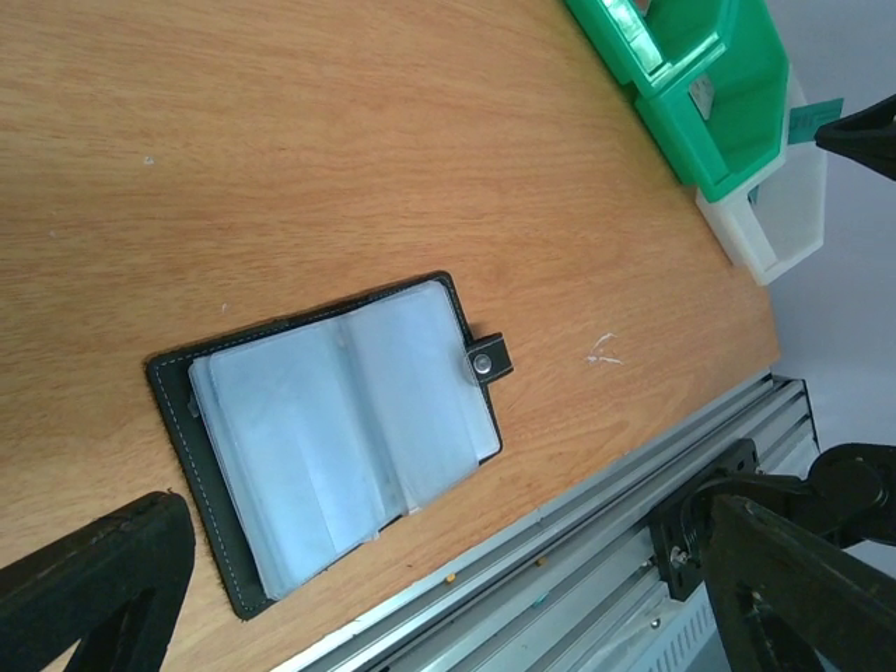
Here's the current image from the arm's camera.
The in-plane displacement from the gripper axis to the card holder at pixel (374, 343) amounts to 34 mm left and 41 mm down.
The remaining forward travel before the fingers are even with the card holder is 149 mm.
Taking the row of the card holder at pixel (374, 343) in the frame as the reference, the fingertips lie below it.
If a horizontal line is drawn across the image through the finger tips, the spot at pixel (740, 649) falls below it.
